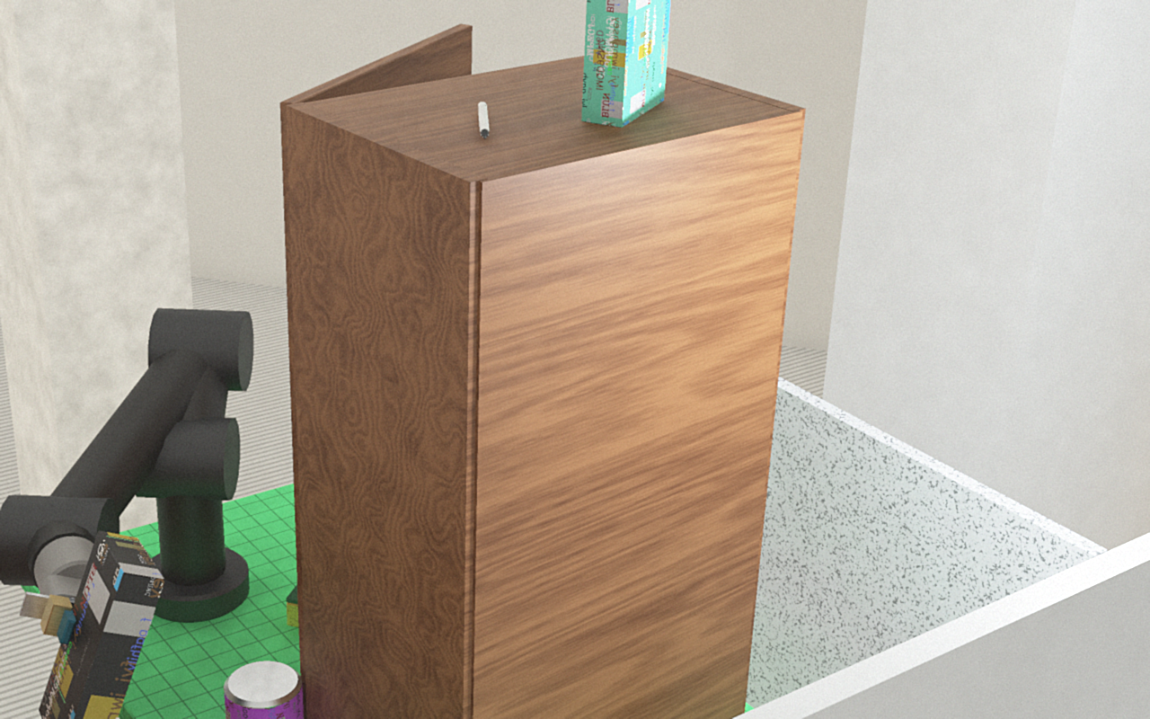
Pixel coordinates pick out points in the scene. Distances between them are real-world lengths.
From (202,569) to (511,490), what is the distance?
2.196 feet

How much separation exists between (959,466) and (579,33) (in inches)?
98.95

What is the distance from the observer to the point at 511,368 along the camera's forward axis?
124.1 centimetres

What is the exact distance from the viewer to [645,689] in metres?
1.500

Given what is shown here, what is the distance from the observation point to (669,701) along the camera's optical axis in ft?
5.027

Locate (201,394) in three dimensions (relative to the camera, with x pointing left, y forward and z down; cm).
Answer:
(41.8, 180.3, 3.9)

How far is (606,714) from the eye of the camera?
147.2 centimetres

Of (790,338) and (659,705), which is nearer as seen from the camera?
(659,705)

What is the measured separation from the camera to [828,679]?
34.62 inches

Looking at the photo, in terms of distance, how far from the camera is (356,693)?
1481mm

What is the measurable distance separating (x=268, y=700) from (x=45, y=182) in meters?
1.784

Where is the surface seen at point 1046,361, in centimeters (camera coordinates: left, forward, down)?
(-67.9, 232.0, 0.3)

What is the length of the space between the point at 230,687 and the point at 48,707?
0.166 m

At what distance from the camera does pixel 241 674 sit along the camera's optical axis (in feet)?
5.101

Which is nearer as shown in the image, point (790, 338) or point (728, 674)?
point (728, 674)

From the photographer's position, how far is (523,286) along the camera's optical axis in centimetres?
122.0

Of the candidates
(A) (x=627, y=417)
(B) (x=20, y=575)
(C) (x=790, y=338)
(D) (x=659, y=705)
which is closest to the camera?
(A) (x=627, y=417)

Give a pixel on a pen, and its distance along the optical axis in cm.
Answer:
(483, 119), 128.0 cm
